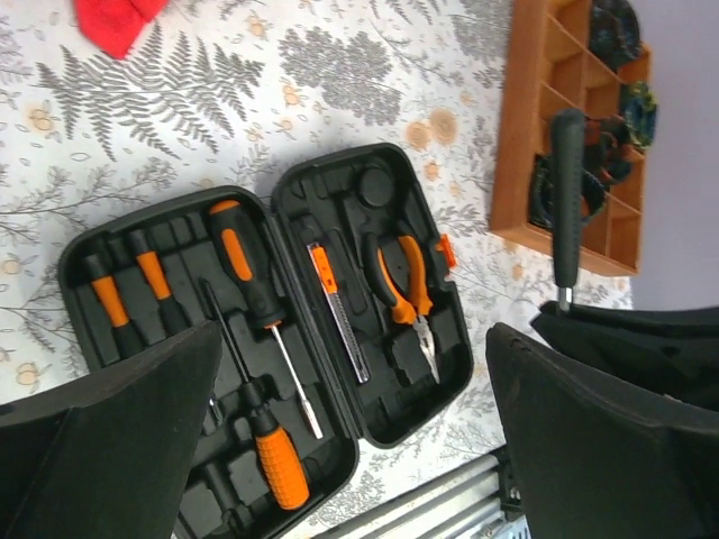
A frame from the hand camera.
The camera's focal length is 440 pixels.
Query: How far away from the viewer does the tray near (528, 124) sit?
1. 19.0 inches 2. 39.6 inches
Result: 1.
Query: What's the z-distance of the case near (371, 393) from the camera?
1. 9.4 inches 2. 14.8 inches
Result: 2.
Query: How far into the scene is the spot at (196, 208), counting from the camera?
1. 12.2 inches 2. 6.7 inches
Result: 1.
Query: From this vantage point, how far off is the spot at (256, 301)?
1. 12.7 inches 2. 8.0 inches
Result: 1.
